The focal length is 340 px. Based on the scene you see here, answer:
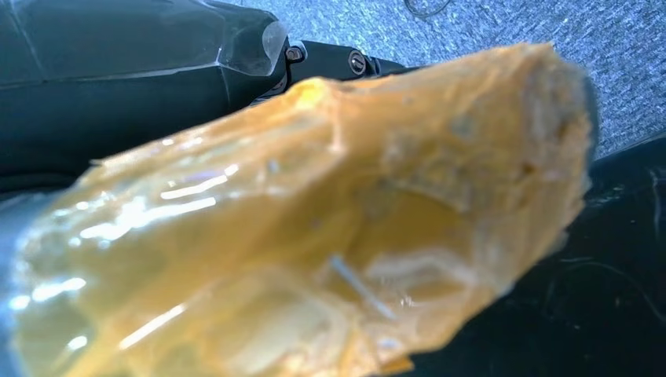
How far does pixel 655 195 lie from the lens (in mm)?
61

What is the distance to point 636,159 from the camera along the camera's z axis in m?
0.07

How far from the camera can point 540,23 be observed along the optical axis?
56.9 centimetres

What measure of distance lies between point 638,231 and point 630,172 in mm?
12

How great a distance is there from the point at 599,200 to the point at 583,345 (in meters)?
0.03

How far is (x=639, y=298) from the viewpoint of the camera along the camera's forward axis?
5.4 cm

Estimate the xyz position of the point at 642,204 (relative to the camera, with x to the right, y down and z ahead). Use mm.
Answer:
(55, 2, 60)

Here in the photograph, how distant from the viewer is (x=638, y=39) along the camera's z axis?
0.48 m

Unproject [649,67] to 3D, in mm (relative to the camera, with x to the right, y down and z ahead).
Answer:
(448, -176, 478)

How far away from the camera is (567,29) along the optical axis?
0.54 meters

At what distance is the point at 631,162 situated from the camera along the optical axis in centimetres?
6.5

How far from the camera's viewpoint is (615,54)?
502mm

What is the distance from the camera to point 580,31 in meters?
0.53

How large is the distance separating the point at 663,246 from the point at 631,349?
0.063ft

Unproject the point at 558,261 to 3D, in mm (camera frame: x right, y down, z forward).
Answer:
(37, 12, 56)
